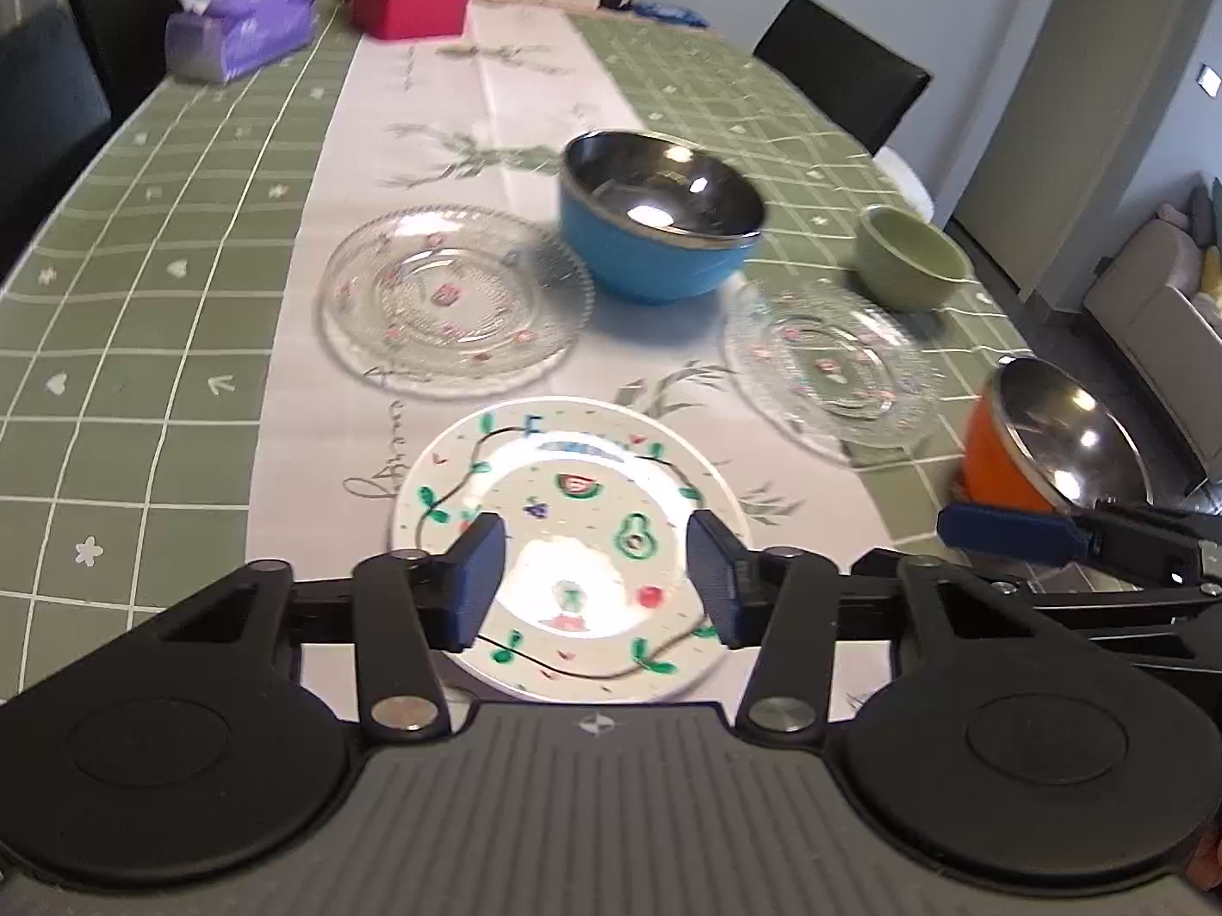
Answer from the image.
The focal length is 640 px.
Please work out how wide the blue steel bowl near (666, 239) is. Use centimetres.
11.8 centimetres, roughly.
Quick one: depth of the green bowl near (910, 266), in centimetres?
Somewhere near 40.5 centimetres.
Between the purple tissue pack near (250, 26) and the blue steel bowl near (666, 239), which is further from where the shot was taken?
The purple tissue pack is further.
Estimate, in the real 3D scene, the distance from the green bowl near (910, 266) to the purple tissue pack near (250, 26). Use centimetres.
That's roughly 63.6 centimetres.
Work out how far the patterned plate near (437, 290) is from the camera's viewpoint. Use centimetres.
Maybe 35.6 centimetres.
